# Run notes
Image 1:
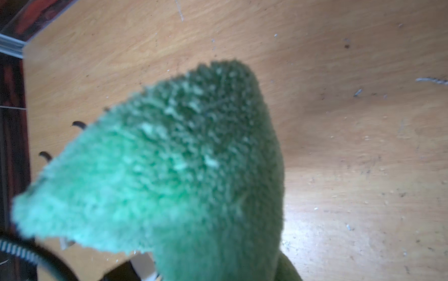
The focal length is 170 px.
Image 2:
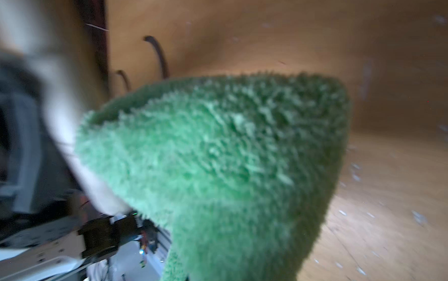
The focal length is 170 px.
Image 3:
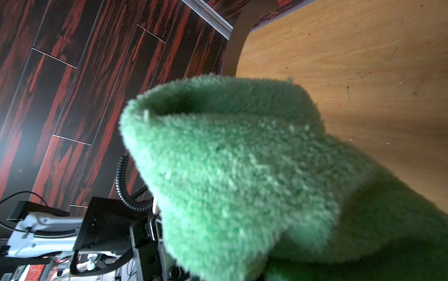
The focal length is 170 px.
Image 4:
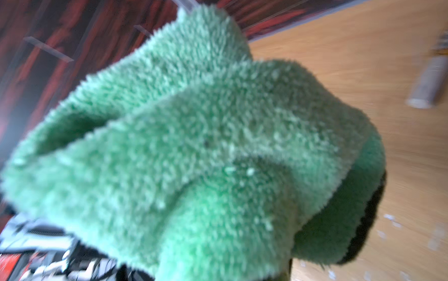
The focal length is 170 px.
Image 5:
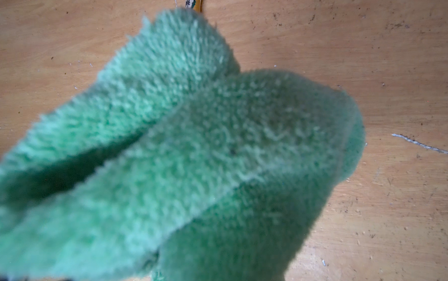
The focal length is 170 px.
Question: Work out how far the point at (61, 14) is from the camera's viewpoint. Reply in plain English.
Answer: The camera is 340 mm from the point at (61, 14).

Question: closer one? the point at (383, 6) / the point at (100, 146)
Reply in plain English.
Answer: The point at (100, 146) is nearer the lens.

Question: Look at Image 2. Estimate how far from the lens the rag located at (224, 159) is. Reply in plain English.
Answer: 47 mm, roughly.

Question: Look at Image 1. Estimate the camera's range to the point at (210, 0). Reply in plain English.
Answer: It's about 258 mm away.

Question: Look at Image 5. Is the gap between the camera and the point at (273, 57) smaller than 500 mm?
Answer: Yes

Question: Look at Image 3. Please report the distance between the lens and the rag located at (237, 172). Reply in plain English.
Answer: It's 48 mm away.

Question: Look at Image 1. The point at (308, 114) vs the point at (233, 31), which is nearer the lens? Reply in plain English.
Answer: The point at (308, 114), I think.

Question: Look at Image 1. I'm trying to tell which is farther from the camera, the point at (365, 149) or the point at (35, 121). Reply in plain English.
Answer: The point at (35, 121) lies farther out.

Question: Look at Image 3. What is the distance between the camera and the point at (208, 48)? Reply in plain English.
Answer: Estimated at 779 mm.

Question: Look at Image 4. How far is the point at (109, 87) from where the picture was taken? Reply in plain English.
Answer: About 49 mm from the camera.

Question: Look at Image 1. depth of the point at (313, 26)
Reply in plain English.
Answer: That's 203 mm.

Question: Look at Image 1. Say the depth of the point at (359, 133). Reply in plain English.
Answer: It's about 188 mm away.

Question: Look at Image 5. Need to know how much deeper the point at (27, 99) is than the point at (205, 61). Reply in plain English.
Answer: It's 298 mm deeper.

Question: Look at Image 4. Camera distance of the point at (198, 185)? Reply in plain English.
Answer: Around 49 mm.

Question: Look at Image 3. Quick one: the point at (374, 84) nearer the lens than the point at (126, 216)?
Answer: No

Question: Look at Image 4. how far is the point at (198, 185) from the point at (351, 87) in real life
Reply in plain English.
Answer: Estimated: 408 mm.

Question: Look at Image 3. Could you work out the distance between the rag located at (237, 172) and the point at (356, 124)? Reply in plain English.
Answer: About 332 mm.

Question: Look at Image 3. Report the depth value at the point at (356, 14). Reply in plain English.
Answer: The point at (356, 14) sits about 355 mm away.

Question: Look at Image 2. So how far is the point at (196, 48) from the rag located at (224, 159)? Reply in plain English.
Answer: Looks like 303 mm.

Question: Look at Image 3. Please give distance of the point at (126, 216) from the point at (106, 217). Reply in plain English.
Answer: About 20 mm.

